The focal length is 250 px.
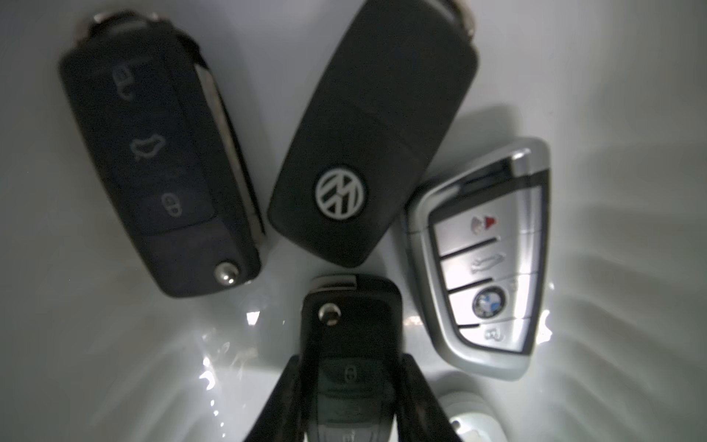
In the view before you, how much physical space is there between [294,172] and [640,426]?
125 mm

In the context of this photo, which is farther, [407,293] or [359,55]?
[407,293]

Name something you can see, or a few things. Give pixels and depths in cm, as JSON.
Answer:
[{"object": "black car key", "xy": [349, 321], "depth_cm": 7.5}, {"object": "black badge-up key", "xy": [367, 145], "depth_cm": 6.1}, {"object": "silver key", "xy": [482, 260], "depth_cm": 7.3}, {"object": "black three-button key", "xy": [161, 153], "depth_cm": 6.0}]

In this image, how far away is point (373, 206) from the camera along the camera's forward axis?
64 mm

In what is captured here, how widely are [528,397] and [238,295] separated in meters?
0.120

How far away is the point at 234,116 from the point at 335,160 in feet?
0.110

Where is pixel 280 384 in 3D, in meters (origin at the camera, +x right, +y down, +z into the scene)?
(-0.021, 0.046, 0.077)

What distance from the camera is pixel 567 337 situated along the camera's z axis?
0.085m

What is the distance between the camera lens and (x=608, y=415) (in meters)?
0.083

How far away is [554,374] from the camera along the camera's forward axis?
0.301ft

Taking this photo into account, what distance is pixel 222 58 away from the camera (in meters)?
0.067

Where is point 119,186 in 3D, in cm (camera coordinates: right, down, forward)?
(-5.8, -0.9, 6.2)

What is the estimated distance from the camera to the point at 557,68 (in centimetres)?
6.5

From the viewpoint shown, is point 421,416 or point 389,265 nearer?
point 421,416

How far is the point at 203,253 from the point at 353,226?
0.042 m

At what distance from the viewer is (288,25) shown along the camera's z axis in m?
0.063

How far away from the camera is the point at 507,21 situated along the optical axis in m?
0.062
